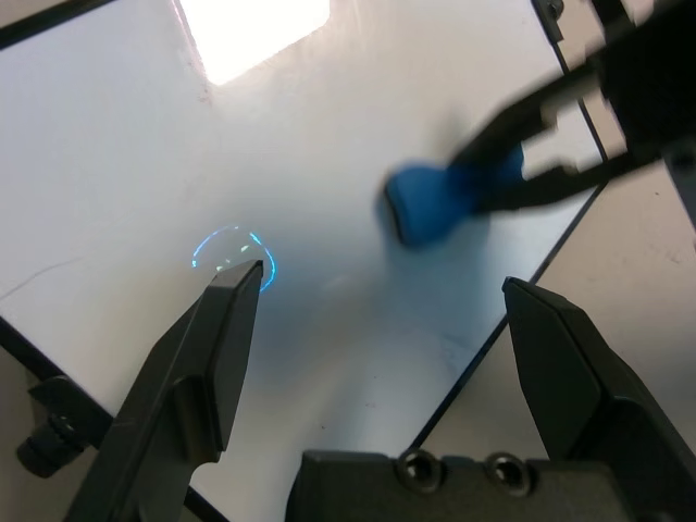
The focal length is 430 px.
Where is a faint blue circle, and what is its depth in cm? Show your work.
Location: (231, 253)
Edges: (201, 241), (277, 268)
Apparent size = √((277 − 201)² + (268 − 241)²) = 81 px
Real size ≈ 3.1 cm
Depth = focal length × real size ÷ apparent size = 430 × 3.1 ÷ 81 = 16.5 cm
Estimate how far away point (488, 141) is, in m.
0.19
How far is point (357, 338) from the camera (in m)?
0.19
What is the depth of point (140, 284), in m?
0.15
